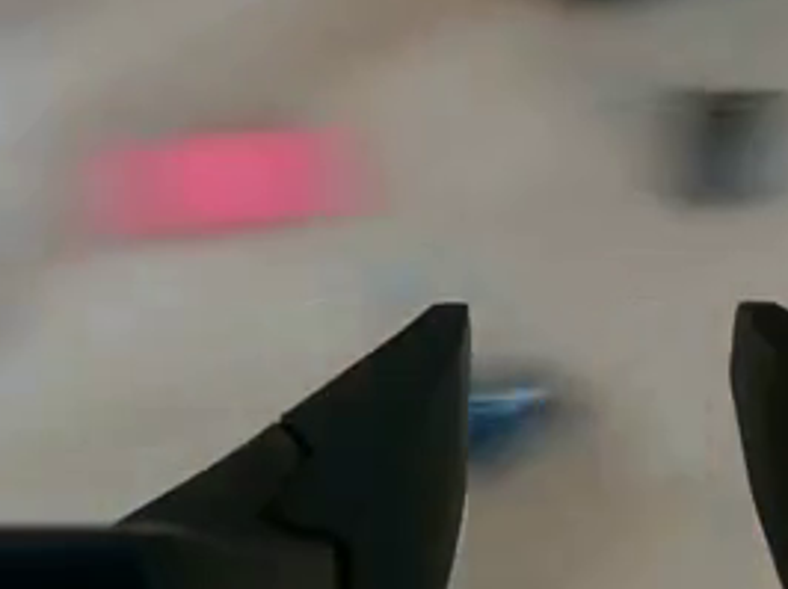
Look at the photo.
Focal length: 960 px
Prompt: If a laser pointer held at the eraser put its dot on the clip, in which direction across the image was it shining, left or right?
Response: right

Prompt: If the clip were nudged slightly leftward in the image, would it get farther sideways from the eraser?
Response: no

